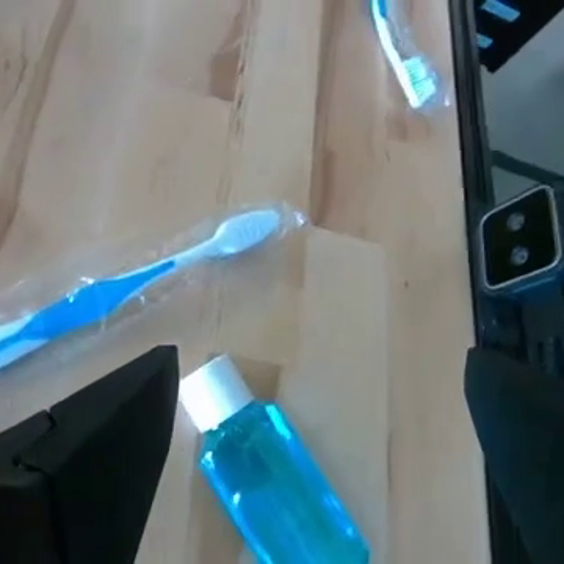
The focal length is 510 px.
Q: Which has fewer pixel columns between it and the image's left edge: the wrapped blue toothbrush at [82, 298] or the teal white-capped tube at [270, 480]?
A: the wrapped blue toothbrush
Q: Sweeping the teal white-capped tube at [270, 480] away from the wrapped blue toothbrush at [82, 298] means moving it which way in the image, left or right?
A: right
